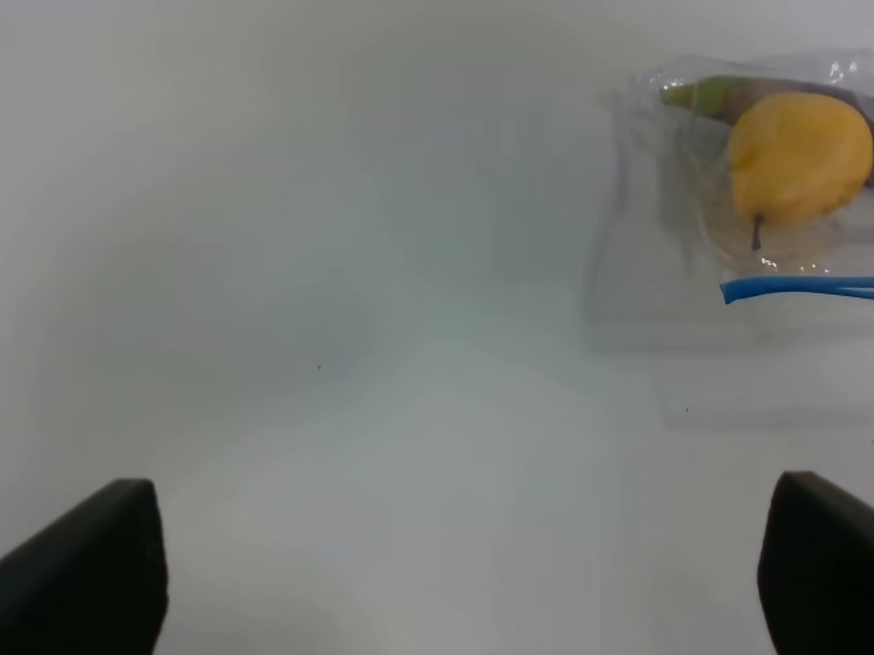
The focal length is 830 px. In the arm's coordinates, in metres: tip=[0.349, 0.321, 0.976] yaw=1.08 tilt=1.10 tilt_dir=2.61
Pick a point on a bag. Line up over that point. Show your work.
Bag: pixel (642, 205)
Where the gripper would land: below the image
Offset right in the image ≈ 0.135 m
Offset up in the image ≈ 0.325 m
Image right, in the arm's axes = (cos(yaw), sin(yaw)) = (cos(1.08), sin(1.08)) = (0.471, 0.882)
Image up, in the arm's axes = (-sin(yaw), cos(yaw)) = (-0.882, 0.471)
Move = offset right × image right + offset up × image up = 0.135 × (0.471, 0.882) + 0.325 × (-0.882, 0.471) = (-0.223, 0.272) m
Target = tip + move = (0.349, 0.321) + (-0.223, 0.272) = (0.126, 0.593) m
Length of the move = √((-0.223)² + 0.272²) = 0.352 m
Lined up to begin with (within 0.02 m)? 0.352 ≥ 0.02, so no
